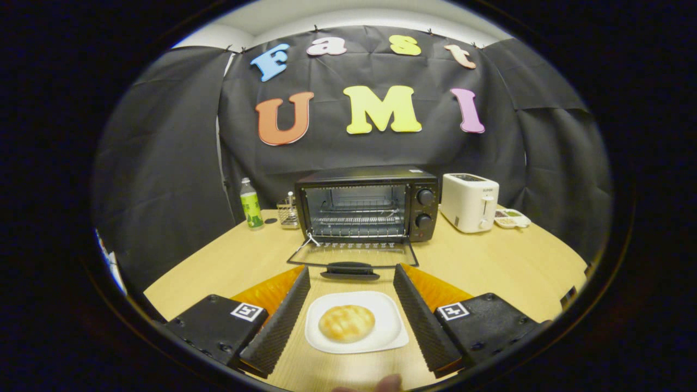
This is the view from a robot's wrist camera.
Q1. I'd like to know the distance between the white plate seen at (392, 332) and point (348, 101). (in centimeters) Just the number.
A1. 92.4

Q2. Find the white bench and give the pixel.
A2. not found

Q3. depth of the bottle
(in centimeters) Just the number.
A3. 53.2

